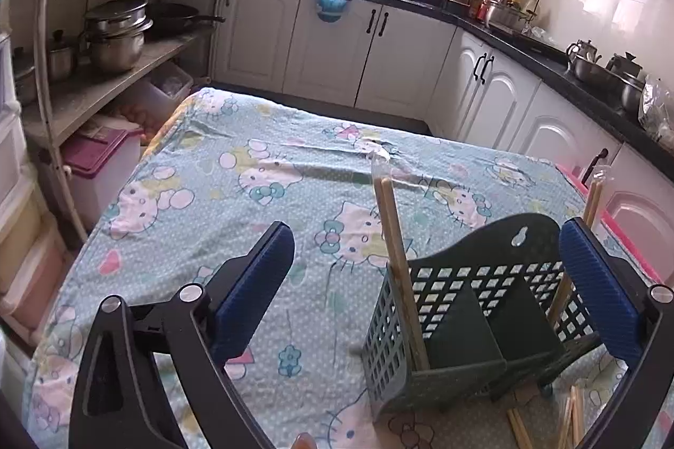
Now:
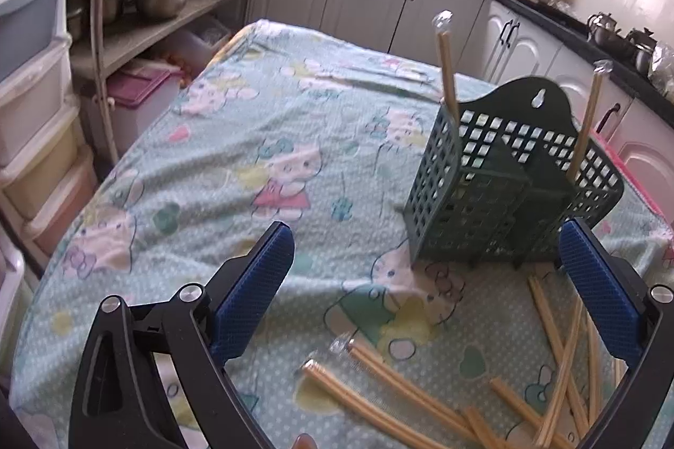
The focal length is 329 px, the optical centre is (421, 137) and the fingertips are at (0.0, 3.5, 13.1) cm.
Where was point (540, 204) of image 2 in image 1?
[518, 366]
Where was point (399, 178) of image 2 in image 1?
[355, 309]
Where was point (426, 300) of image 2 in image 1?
out of view
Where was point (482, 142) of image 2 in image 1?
[445, 294]
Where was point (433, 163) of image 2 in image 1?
[387, 326]
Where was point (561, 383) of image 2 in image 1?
out of view
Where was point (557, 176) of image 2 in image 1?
[538, 319]
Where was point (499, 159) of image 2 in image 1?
[463, 310]
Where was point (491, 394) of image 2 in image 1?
out of view
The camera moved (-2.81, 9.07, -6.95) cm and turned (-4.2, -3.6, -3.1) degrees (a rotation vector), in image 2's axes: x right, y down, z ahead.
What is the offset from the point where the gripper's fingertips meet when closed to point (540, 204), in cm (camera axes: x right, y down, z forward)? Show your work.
Same point in image 1: (518, 366)
Lens distortion: too large to triangulate
Depth ≈ 25.2 cm
Right of the camera ≈ 9.7 cm
Down from the camera ≈ 5.5 cm
Offset = (right, down, depth) - fingertips = (9.7, 5.5, 25.2) - (0.0, 3.5, 13.1) = (9.7, 2.0, 12.1) cm
Would closing now pinch that exact spot? no
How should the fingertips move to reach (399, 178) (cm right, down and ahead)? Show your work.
Same point in image 1: (355, 309)
Lens distortion: too large to triangulate
Depth ≈ 35.1 cm
Right of the camera = (x - centre x) × depth / focal length = (399 - 421) × 35.1 / 329 = -2.3 cm
Down from the camera = (y - centre y) × depth / focal length = (178 - 137) × 35.1 / 329 = 4.4 cm
Offset = (right, down, depth) - fingertips = (-2.3, 4.4, 35.1) - (0.0, 3.5, 13.1) = (-2.3, 0.9, 22.0) cm
Would closing now pinch that exact spot? no
